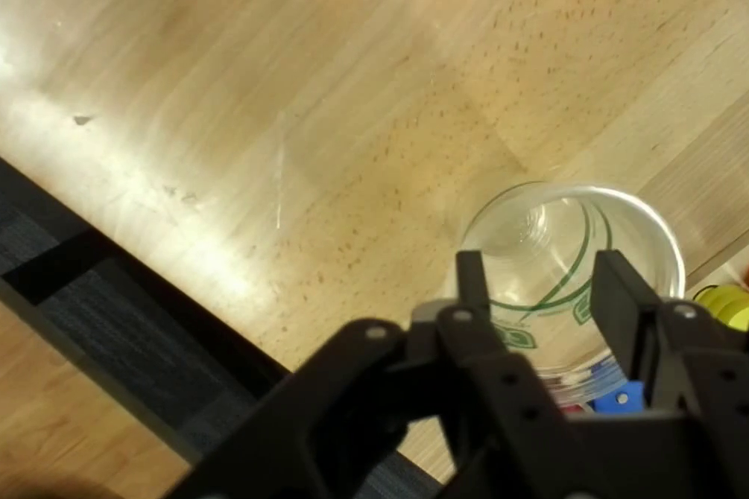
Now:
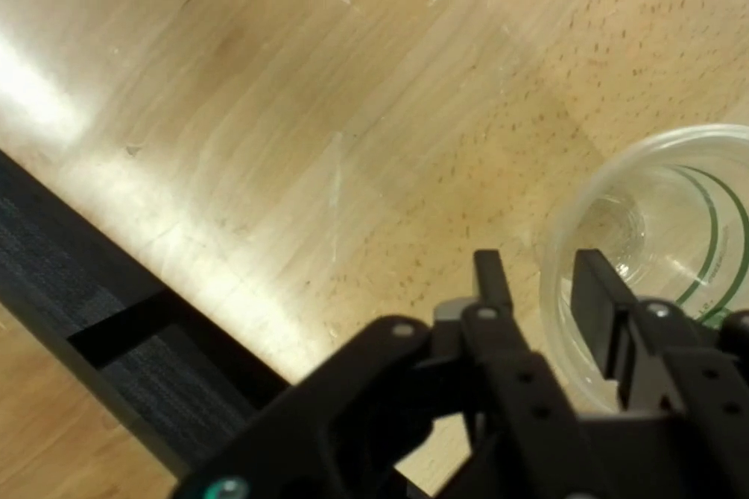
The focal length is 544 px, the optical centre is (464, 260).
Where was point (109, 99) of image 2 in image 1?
[54, 71]
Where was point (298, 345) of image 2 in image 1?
[246, 300]
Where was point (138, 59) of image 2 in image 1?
[82, 33]
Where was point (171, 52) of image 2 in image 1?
[115, 28]
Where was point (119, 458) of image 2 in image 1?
[68, 392]
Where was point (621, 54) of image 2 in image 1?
[538, 54]
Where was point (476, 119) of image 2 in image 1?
[408, 106]
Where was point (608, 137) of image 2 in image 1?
[524, 126]
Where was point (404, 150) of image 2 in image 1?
[342, 130]
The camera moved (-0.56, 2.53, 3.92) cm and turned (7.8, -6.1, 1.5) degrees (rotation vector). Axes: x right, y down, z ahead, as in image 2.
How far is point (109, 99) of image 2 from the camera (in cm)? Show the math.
Same point in image 1: (54, 71)
Lens distortion: small
Corrected for the turn = (54, 71) rotated by (-7.8, 6.1, -1.5) degrees = (147, 169)
Shift in y = 169 - 99 = 70 px
Pixels from centre = 169 - 260 = -91 px
Depth = (focal length × move down - pixels from centre × move ahead) / shift = (544 × 2.53 - (-91) × 3.92) / 70 = (1376.32 - (-356.72)) / 70 = 1733.04 / 70 = 24.8 cm
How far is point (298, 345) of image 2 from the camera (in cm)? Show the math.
Same point in image 1: (246, 300)
Lens distortion: small
Corrected for the turn = (246, 300) rotated by (-7.8, 6.1, -1.5) degrees = (309, 378)
Shift in y = 378 - 345 = 33 px
Pixels from centre = 378 - 260 = 118 px
Depth = (focal length × move down - pixels from centre × move ahead) / shift = (544 × 2.53 - 118 × 3.92) / 33 = (1376.32 - 462.56) / 33 = 913.76 / 33 = 27.7 cm
